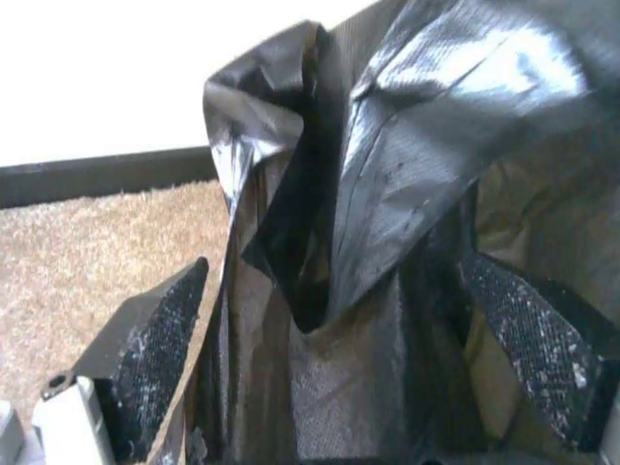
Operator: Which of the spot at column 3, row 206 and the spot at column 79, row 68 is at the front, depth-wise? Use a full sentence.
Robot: Out of the spot at column 3, row 206 and the spot at column 79, row 68, closest to the camera is the spot at column 79, row 68.
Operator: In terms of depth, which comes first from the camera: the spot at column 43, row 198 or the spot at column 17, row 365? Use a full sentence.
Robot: The nearer to the camera, of the spot at column 43, row 198 and the spot at column 17, row 365, is the spot at column 17, row 365.
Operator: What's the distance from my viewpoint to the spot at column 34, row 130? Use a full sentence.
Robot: Along the camera's viewing axis, the spot at column 34, row 130 is 14.9 inches out.
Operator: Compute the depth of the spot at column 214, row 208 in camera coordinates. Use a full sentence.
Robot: The camera sees the spot at column 214, row 208 at a depth of 18.4 inches.
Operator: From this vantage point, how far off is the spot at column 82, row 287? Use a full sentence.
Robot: In camera coordinates, the spot at column 82, row 287 has a depth of 15.2 inches.
